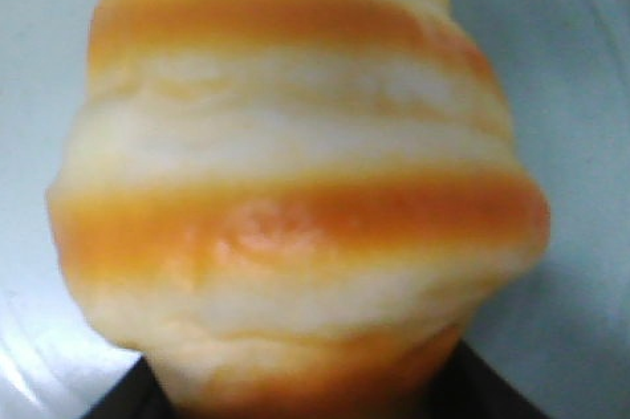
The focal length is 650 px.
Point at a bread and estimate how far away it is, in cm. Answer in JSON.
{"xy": [293, 198], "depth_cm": 8.0}
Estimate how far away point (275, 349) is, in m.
0.083
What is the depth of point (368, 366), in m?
0.086
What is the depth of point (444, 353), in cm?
9.7
